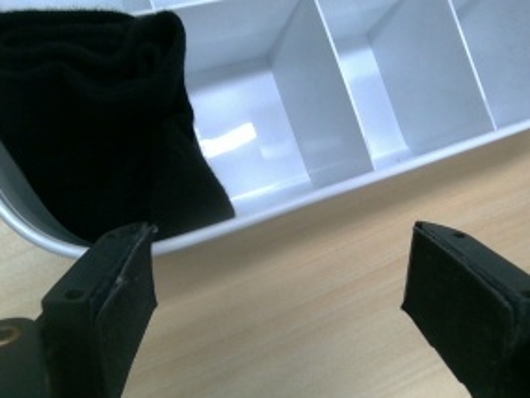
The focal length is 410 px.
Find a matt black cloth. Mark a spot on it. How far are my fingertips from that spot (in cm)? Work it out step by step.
Where the fingertips would meet: at (258, 205), depth ~ 10.8 cm
Matt black cloth: at (73, 73), depth ~ 11.2 cm
Forward = object depth - fingertip depth = 11.2 - 10.8 = 0.4 cm
Right of the fingertips ~ -5.1 cm
Down from the fingertips ~ -3.7 cm
Distance = sqrt(forward**2 + right**2 + down**2) = sqrt(0.4**2 + (-5.1)**2 + (-3.7)**2) = 6.3 cm
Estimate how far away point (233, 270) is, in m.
0.195
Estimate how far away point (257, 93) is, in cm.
20.5
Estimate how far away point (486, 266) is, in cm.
7.5
